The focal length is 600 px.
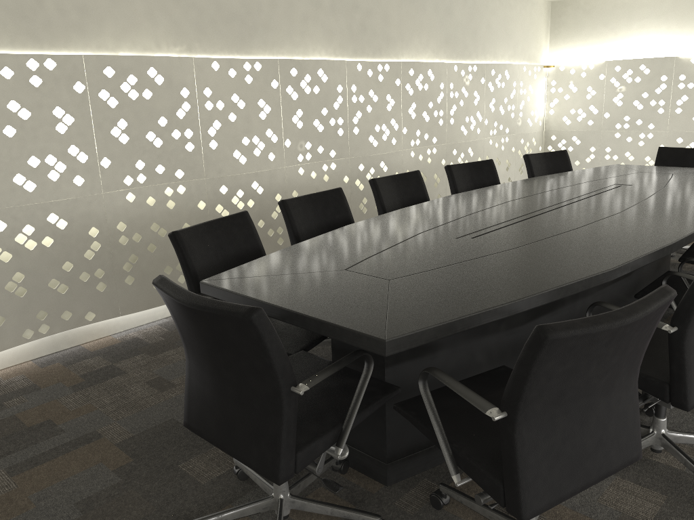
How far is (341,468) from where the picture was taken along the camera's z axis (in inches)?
75.6

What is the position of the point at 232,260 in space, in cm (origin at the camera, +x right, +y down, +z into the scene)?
(-43, 0, 226)

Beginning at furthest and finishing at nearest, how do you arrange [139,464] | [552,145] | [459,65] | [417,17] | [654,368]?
[552,145] > [459,65] > [417,17] > [139,464] > [654,368]

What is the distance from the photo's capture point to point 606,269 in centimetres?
178

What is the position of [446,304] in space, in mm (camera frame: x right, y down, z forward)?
(254, 114, 1538)

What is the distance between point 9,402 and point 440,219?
1.96 meters

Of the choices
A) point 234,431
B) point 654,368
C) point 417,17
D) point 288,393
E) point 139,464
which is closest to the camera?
point 288,393

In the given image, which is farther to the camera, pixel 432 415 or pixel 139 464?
pixel 139 464

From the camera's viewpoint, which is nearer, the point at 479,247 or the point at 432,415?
the point at 432,415

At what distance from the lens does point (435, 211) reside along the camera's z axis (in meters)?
2.74

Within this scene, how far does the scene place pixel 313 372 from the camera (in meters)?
1.78

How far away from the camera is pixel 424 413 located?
154 centimetres

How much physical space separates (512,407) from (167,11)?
281 centimetres

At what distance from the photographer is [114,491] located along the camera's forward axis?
1902 millimetres

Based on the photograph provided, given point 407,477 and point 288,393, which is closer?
point 288,393

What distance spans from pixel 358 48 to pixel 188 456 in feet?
10.2

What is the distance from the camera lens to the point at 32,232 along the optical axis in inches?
109

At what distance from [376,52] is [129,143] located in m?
2.06

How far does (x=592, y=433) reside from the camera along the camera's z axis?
1310mm

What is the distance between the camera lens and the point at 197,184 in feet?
11.1

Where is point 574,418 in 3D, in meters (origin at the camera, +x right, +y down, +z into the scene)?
(0.48, 0.33, 1.27)

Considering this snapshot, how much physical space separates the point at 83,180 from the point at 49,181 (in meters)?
0.21

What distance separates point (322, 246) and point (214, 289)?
1.72 ft
